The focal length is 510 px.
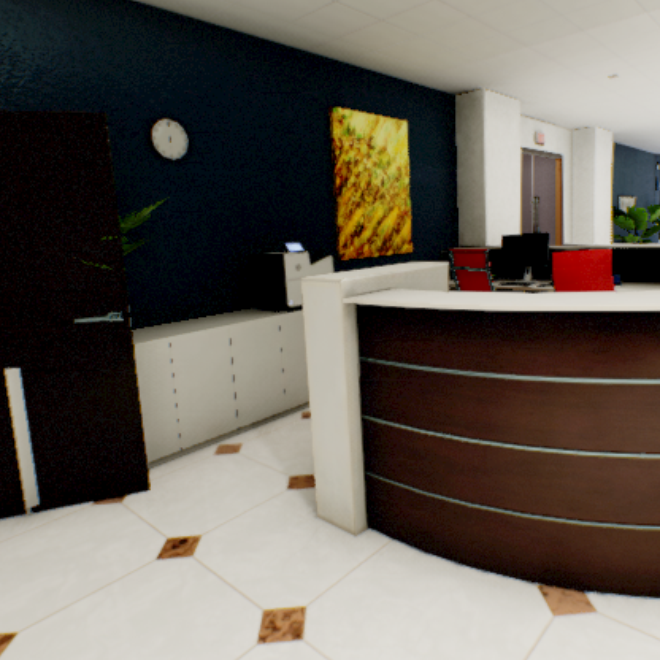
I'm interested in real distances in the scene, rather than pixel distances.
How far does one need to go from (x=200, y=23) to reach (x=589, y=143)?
296 inches

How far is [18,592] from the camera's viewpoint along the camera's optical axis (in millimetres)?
2287

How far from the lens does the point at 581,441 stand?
1.83 m

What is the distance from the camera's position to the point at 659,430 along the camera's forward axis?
68.7 inches

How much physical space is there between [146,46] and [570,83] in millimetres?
4758

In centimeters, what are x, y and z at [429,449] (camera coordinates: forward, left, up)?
(215, -43, -50)

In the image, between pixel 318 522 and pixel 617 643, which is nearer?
pixel 617 643

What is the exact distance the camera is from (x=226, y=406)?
365 centimetres

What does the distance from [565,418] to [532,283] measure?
12.5ft

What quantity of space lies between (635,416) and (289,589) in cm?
149

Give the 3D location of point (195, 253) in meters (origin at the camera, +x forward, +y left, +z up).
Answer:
(3.92, 1.00, 0.60)

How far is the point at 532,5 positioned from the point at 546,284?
261 cm

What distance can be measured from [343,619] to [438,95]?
566 cm

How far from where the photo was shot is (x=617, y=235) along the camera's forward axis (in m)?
10.1

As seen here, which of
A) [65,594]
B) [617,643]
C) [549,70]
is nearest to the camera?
[617,643]

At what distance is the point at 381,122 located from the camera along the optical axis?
16.9ft

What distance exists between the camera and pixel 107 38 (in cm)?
331

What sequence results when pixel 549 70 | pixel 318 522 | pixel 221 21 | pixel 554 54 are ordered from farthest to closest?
1. pixel 549 70
2. pixel 554 54
3. pixel 221 21
4. pixel 318 522

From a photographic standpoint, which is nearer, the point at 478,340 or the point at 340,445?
the point at 478,340

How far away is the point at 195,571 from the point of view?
2.30 m

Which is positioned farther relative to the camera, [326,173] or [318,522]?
[326,173]

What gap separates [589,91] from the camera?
238 inches

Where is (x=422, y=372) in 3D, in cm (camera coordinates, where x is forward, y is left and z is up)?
(209, -39, -17)
